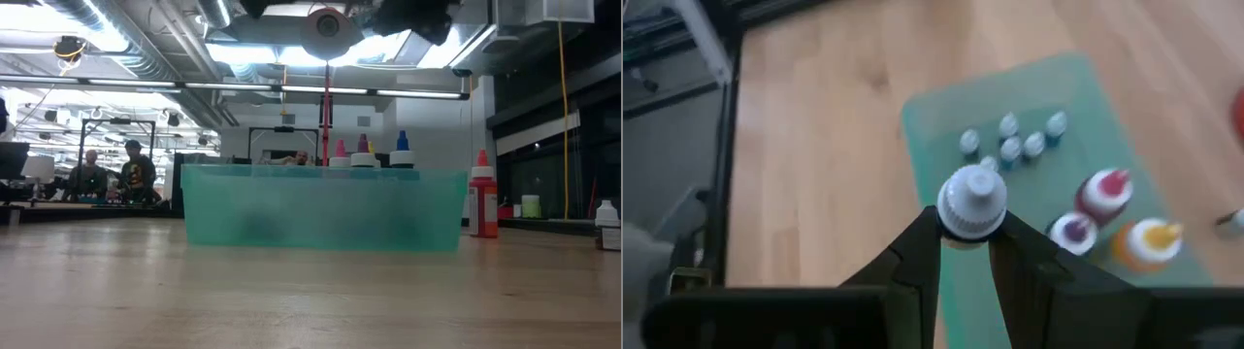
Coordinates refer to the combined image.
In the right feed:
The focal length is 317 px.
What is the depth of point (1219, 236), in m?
0.279
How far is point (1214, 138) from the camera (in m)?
0.312
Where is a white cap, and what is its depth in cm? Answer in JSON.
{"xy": [971, 202], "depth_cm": 7.4}
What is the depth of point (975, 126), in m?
0.372
